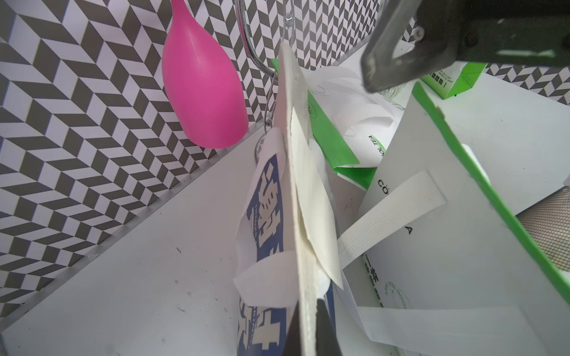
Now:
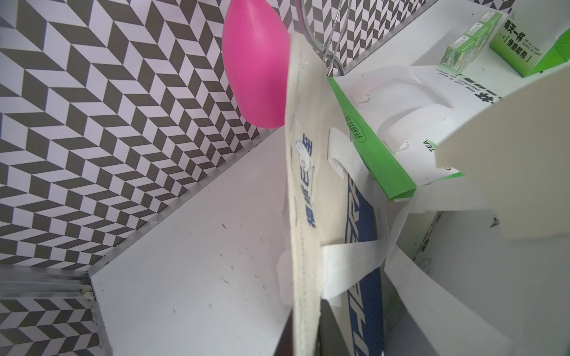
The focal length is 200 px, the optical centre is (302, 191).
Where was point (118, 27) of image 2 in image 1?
[47, 44]
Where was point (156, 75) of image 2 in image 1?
[94, 94]
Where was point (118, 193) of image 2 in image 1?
[45, 225]
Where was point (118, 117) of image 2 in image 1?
[46, 138]
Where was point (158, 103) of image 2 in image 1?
[98, 123]
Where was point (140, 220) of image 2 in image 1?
[74, 254]
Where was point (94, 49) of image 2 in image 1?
[16, 67]
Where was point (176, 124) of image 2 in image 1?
[120, 145]
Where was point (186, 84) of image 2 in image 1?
[131, 104]
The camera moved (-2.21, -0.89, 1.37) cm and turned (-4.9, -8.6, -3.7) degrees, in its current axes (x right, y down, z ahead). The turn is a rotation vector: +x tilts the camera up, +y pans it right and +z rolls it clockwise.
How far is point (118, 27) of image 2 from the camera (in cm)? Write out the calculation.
Match in image 1: (47, 44)
Lens distortion: small, but non-square pixels can throw off triangulation
Depth ≈ 24.2 cm
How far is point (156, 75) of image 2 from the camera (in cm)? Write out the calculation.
Match in image 1: (94, 94)
Lens distortion: small, but non-square pixels can throw off triangulation
Depth ≈ 29.4 cm
